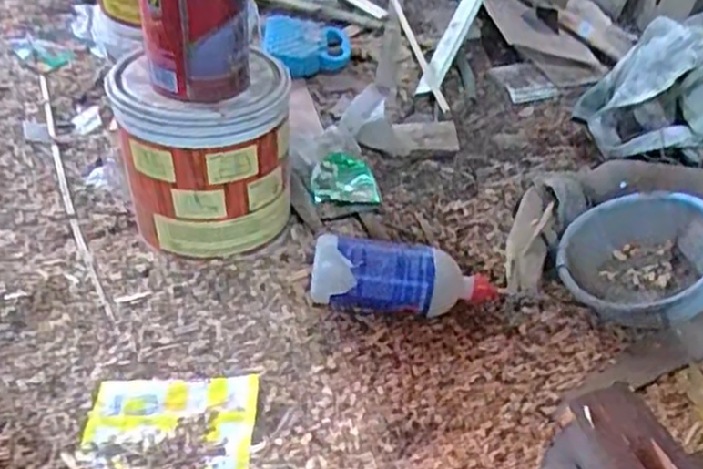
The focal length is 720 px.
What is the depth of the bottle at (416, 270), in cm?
73.4
